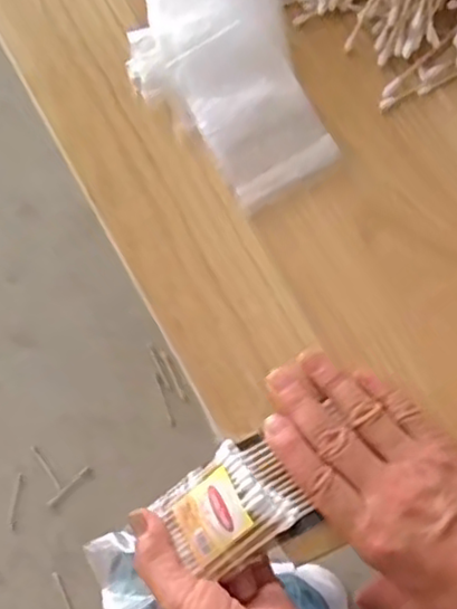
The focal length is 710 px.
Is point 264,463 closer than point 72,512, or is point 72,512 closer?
point 264,463

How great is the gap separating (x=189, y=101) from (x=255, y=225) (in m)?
0.09

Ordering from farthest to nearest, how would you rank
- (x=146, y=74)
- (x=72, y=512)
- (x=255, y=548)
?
1. (x=72, y=512)
2. (x=146, y=74)
3. (x=255, y=548)

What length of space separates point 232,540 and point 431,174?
0.834ft

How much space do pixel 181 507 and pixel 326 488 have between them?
86 millimetres

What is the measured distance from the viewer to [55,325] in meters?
1.03

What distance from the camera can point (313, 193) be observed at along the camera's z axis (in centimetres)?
45.9

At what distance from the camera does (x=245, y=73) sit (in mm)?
481

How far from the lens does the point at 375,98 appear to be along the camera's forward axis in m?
0.48

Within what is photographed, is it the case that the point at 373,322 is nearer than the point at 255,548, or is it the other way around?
the point at 255,548

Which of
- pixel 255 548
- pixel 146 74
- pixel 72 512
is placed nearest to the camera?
pixel 255 548

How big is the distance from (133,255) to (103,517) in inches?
21.53

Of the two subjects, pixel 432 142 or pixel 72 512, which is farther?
pixel 72 512

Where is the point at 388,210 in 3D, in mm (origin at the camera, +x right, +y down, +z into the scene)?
(99, -55, 454)

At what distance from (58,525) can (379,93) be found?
670mm

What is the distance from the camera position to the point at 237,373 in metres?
0.42

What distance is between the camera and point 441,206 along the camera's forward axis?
1.477ft

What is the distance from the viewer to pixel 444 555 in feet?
1.10

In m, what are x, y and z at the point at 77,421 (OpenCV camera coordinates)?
(-0.203, 0.161, 0.968)

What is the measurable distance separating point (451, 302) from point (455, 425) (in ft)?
0.25

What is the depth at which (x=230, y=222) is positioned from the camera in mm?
462

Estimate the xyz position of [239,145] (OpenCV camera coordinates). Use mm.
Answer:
(8, -93, 466)

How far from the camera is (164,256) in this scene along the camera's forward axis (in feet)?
1.50
